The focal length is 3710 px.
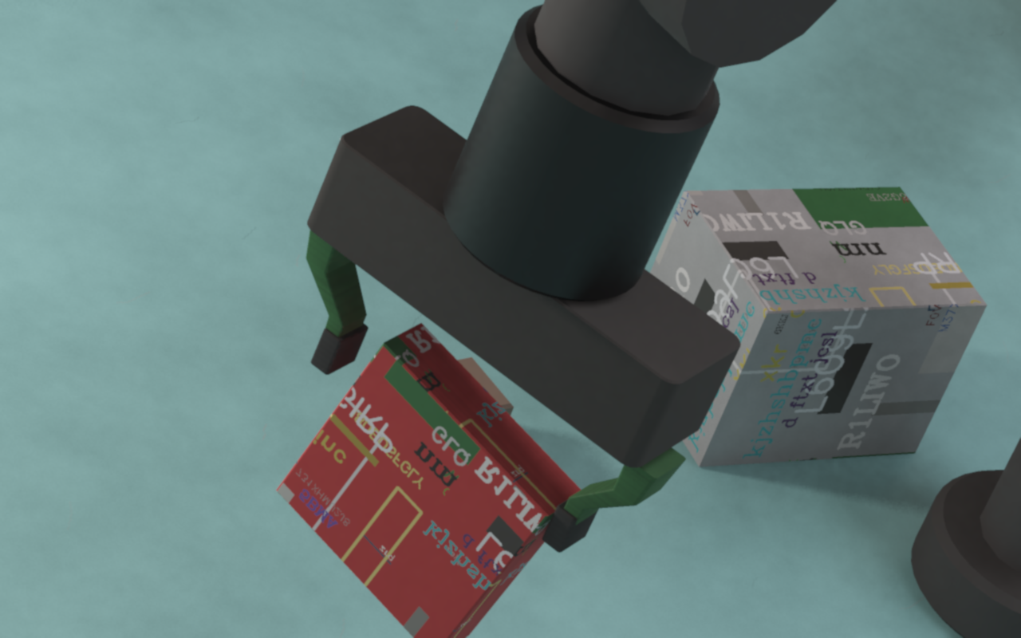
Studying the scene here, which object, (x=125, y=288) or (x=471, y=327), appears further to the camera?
(x=125, y=288)

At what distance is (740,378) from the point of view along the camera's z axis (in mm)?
1719

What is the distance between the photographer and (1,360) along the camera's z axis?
5.433 ft

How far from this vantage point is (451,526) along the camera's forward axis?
134.4 cm

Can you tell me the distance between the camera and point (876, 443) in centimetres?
179.3

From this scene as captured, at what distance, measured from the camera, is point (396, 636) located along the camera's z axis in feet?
5.227

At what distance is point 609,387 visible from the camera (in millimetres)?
1270

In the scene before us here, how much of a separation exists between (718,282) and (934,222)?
28.6cm

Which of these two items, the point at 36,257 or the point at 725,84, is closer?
the point at 36,257

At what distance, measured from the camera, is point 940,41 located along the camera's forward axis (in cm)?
213.6

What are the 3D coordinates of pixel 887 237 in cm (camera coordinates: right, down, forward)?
(18.0, -3.9, 177.5)

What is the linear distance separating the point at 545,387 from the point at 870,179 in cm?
74.0

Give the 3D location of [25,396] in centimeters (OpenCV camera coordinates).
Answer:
(-21.4, 3.4, 164.2)

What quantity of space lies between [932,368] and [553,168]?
0.569m

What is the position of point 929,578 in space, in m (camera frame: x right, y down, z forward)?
(0.194, 0.120, 1.716)

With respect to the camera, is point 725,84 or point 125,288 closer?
point 125,288

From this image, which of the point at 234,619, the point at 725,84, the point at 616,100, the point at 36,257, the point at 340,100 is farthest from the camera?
the point at 725,84

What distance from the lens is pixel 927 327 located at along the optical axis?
1749 mm

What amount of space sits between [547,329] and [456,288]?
0.126 feet

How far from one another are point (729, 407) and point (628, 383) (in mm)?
469

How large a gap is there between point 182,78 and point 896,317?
0.392 m

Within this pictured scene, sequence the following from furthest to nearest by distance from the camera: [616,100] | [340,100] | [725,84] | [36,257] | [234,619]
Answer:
[725,84] → [340,100] → [36,257] → [234,619] → [616,100]

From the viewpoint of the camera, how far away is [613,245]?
1259mm
